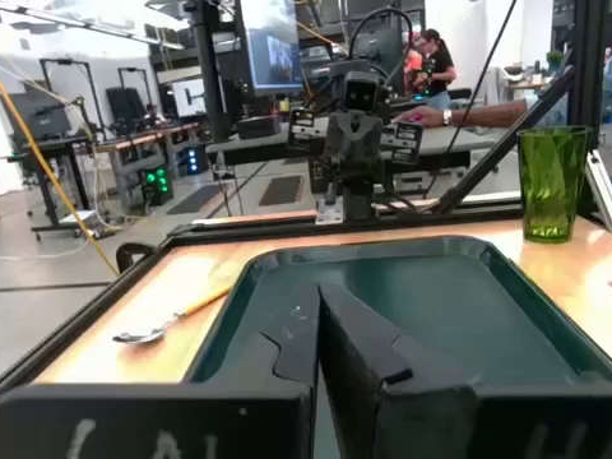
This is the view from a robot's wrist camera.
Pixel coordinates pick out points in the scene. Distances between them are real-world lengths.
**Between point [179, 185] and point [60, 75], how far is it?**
77.3 in

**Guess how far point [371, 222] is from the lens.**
29.6 in

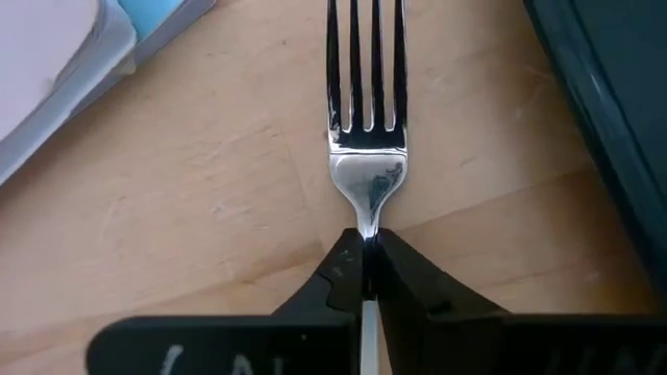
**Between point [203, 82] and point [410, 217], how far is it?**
3.4 in

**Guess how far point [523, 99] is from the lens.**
4.4 in

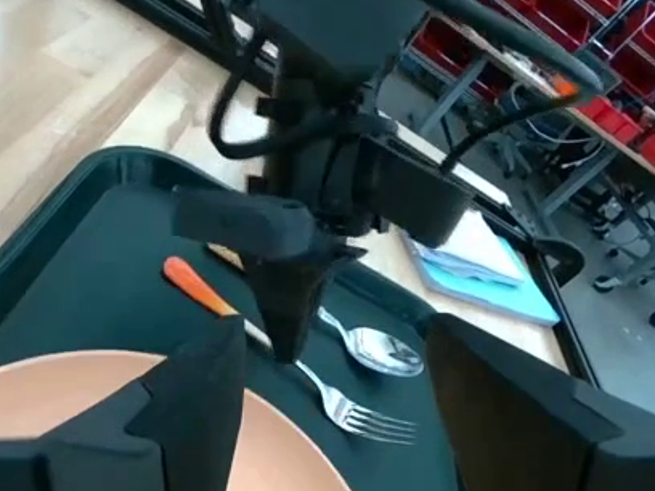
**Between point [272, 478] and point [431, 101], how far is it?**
151.2 in

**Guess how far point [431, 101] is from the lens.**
151.6 in

